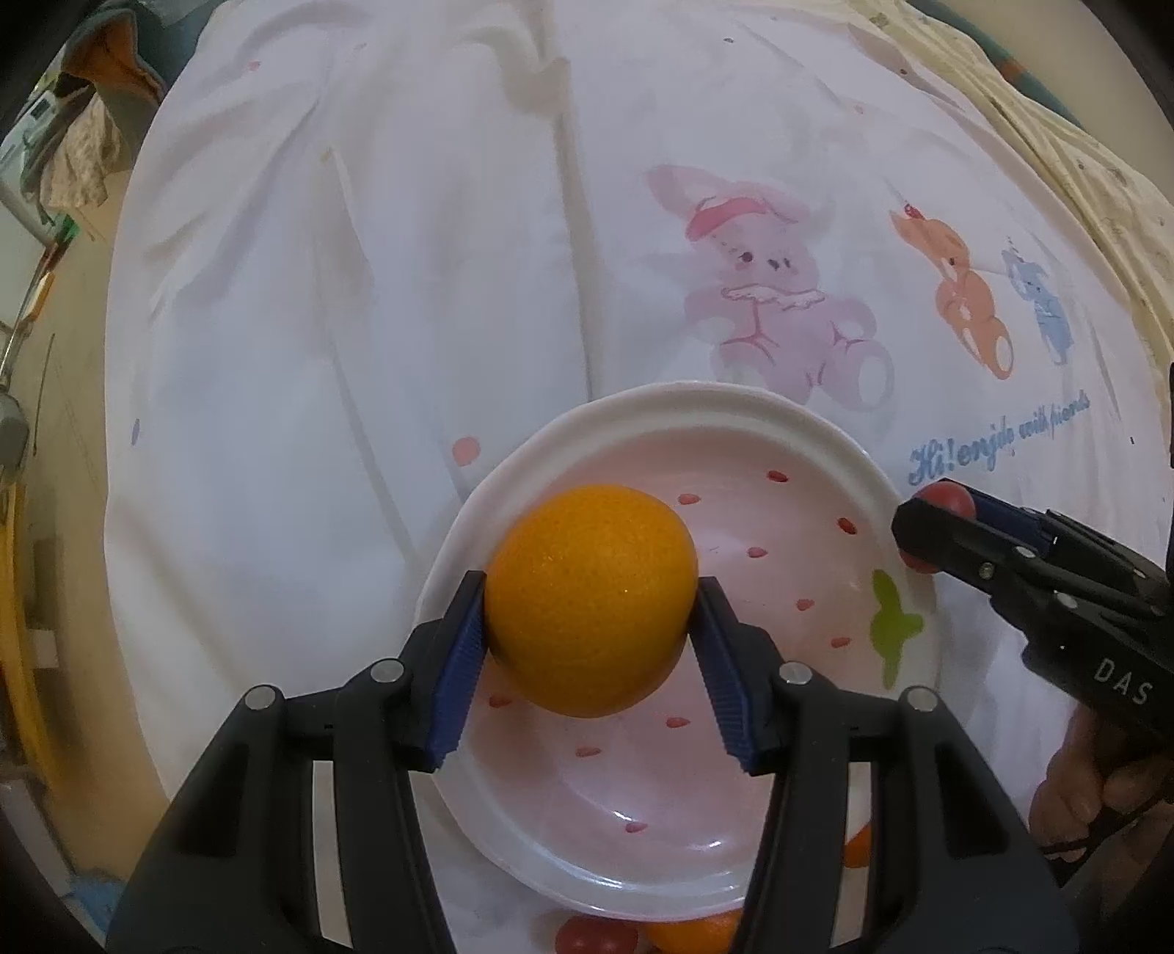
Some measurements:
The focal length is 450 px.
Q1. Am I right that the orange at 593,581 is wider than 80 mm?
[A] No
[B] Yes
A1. [A] No

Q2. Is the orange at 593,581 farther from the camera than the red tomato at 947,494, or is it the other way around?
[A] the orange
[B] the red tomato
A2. [B] the red tomato

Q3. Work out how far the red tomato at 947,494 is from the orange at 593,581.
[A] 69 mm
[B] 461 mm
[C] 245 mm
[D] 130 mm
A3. [D] 130 mm

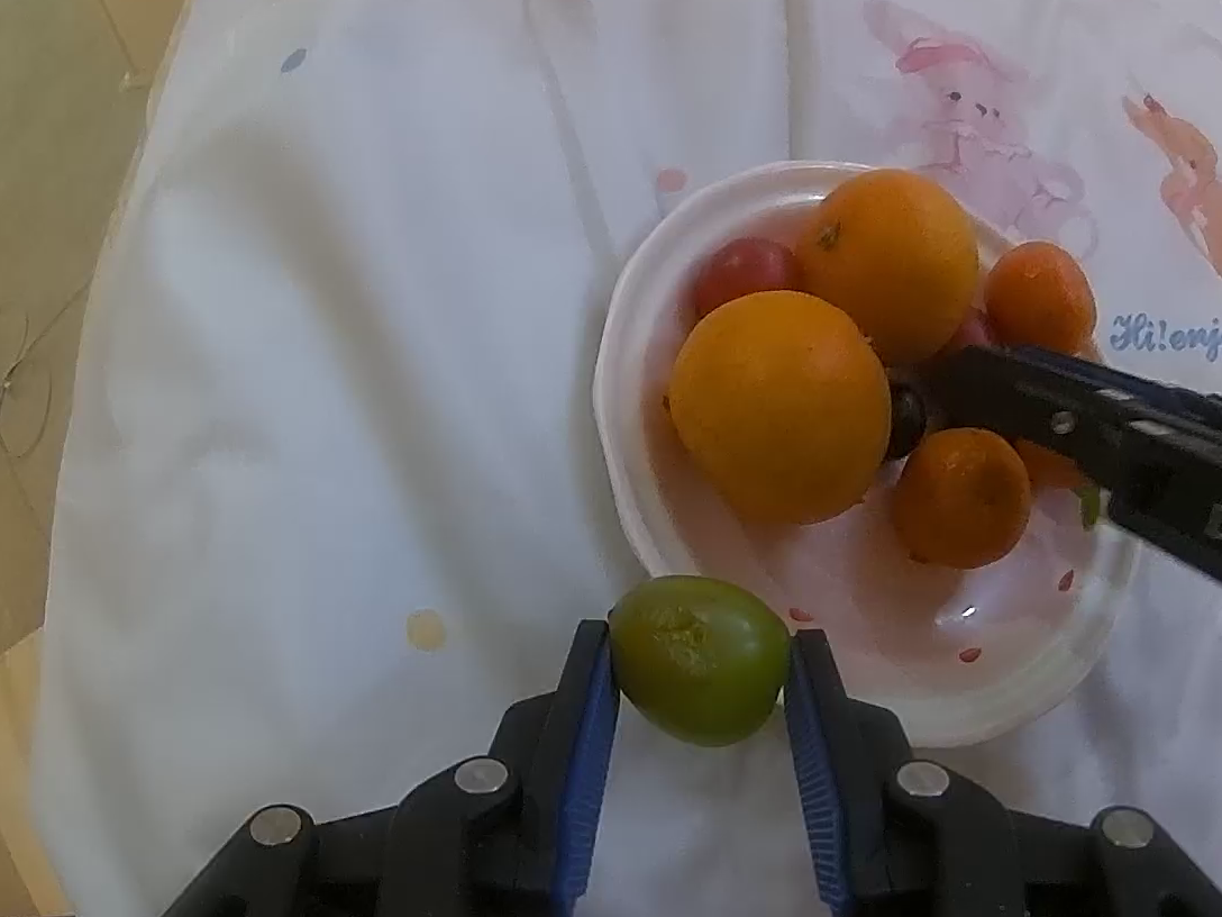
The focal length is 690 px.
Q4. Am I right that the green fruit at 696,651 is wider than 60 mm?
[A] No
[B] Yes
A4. [A] No

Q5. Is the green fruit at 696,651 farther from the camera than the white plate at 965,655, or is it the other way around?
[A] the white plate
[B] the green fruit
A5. [A] the white plate

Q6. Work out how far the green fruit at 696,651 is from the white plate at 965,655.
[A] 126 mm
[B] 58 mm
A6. [A] 126 mm

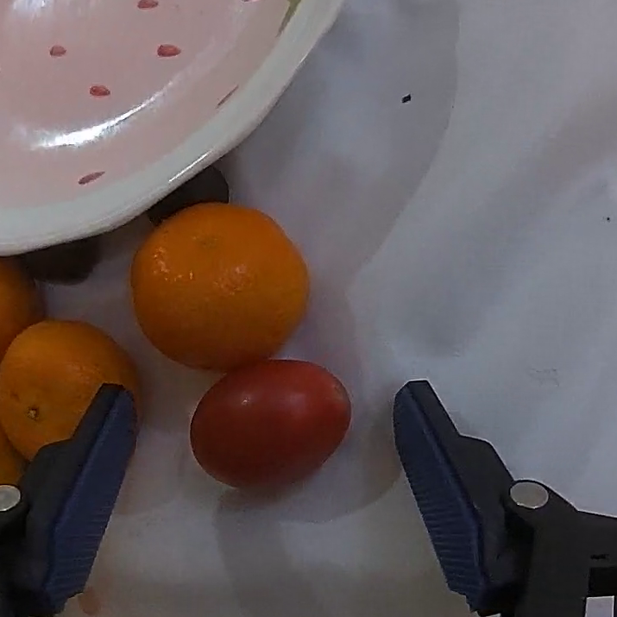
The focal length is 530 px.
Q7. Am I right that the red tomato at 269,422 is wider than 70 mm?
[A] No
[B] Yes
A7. [A] No

